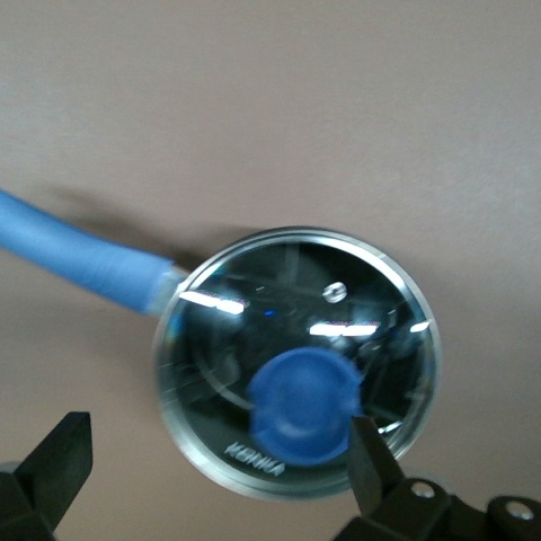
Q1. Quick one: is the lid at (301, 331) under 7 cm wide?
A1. nope

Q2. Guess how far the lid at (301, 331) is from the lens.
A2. 28.5 cm

